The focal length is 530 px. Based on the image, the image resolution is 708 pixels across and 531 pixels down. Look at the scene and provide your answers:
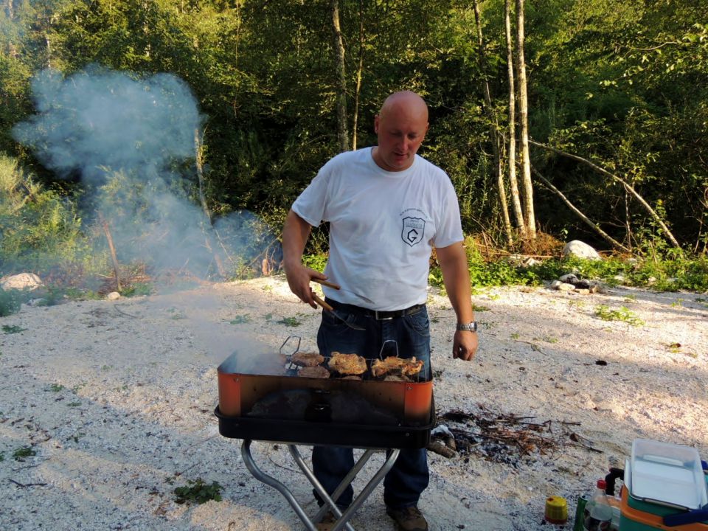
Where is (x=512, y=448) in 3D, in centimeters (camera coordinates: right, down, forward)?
(99, 114, 328)

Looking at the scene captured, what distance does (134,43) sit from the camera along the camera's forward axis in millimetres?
11352

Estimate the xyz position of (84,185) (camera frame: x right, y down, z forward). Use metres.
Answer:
(-5.69, -1.69, 11.14)

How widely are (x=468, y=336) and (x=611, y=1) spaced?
36.3 feet

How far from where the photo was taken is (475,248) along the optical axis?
902 cm

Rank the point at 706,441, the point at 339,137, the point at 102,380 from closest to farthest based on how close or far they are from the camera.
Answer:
the point at 706,441, the point at 102,380, the point at 339,137

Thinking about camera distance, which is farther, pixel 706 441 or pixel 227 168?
pixel 227 168

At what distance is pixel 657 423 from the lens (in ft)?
12.0

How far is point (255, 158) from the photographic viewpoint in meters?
12.3

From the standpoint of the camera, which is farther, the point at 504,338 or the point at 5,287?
the point at 5,287

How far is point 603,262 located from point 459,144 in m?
4.06

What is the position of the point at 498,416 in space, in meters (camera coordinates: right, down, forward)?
(1.02, 1.06, 3.70)

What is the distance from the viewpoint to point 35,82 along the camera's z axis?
12.5 m

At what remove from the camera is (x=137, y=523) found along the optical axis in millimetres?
2549

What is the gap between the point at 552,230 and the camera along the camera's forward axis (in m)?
11.4

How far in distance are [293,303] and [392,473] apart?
467 cm

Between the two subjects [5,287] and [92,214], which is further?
[92,214]

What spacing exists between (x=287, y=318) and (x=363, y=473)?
3.29 metres

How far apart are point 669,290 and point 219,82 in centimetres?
927

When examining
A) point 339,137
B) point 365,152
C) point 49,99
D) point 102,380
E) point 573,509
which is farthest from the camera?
point 49,99

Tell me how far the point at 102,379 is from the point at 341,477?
286cm

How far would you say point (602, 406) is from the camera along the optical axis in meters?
3.89

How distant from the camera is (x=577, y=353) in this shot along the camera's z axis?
502 cm
